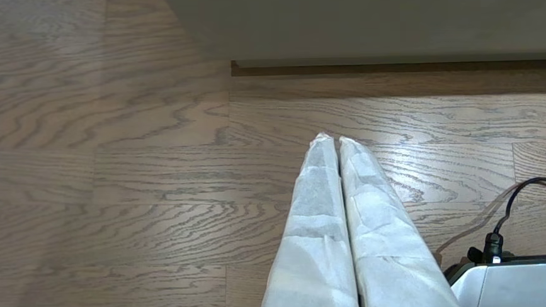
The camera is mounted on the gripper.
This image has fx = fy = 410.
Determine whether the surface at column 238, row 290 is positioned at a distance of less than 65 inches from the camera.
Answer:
yes
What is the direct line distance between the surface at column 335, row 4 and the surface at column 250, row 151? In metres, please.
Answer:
My estimate is 0.395 metres.
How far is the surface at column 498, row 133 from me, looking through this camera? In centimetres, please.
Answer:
Roughly 88.8 centimetres from the viewpoint.
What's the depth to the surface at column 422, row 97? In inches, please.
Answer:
It's about 36.4 inches away.
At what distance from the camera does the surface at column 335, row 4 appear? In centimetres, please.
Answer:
It's roughly 66.4 centimetres from the lens.
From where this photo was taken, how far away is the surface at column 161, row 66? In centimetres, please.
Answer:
Roughly 100.9 centimetres from the viewpoint.
